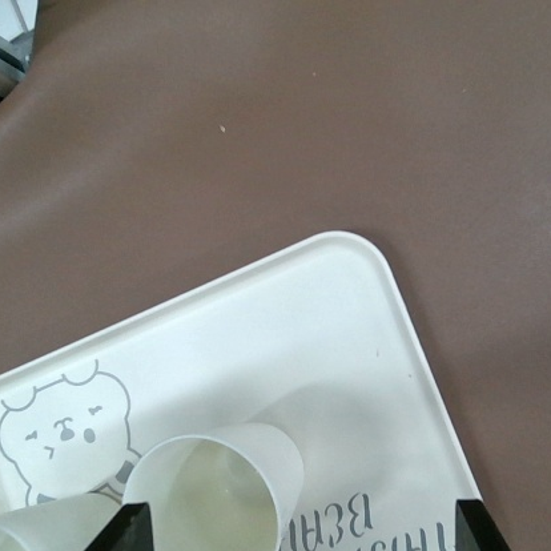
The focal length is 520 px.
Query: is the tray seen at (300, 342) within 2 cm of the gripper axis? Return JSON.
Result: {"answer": false}
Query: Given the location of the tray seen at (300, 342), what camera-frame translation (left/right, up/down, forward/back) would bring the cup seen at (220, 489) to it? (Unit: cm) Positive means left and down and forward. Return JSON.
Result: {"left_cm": -4.7, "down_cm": -8.6, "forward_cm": 0.3}
